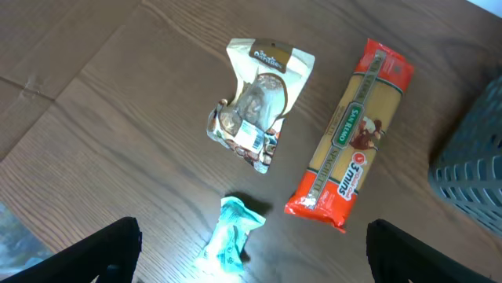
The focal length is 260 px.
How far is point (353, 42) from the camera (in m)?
0.46
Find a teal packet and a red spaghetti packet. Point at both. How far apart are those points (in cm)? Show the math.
Teal packet: pixel (218, 260), depth ≈ 37.4 cm
Red spaghetti packet: pixel (321, 201), depth ≈ 38.6 cm
Gap across the image ≈ 17.7 cm
Depth gap = 38.6 - 37.4 = 1.2 cm
Straight-line distance = √(gap across the image² + depth gap²) = √(17.7² + 1.2²) = 17.7 cm
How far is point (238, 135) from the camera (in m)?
0.41
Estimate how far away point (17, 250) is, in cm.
62.9
